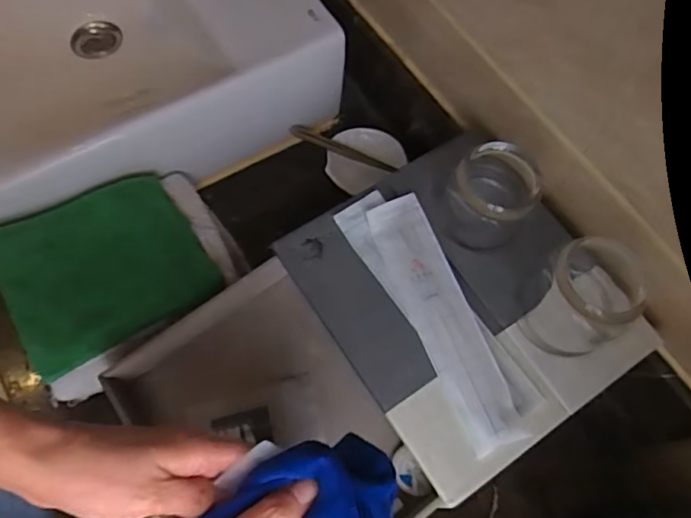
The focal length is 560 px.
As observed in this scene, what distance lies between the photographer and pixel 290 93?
63.2 centimetres

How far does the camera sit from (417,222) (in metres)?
0.487

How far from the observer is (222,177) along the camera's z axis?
67.1 cm

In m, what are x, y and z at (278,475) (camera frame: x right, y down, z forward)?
(-0.035, 0.115, 0.295)

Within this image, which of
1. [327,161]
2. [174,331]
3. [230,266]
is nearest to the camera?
[174,331]

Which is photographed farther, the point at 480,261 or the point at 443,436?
the point at 480,261

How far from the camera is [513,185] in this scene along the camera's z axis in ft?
1.568

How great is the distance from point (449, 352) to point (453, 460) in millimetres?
81

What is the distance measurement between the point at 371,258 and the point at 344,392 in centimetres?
12.2

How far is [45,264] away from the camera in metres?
0.500

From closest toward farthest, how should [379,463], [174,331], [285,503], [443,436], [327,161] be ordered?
[285,503]
[379,463]
[443,436]
[174,331]
[327,161]

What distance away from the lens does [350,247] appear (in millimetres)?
491

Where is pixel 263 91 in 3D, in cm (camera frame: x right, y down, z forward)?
(-8.9, -18.0, 60.3)

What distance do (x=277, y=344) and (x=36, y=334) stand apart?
0.676 ft

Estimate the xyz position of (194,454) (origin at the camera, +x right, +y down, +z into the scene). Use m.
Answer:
(-0.080, 0.104, 0.297)

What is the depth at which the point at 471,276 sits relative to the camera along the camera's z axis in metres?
0.483

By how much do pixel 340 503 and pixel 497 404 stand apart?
0.179 metres

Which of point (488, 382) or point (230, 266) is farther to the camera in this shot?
point (230, 266)

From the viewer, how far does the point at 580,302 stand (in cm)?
40.4

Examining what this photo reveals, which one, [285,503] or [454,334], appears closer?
[285,503]

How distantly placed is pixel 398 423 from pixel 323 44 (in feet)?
1.311

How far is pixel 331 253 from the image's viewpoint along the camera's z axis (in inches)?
19.27

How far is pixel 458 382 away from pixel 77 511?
0.901 ft
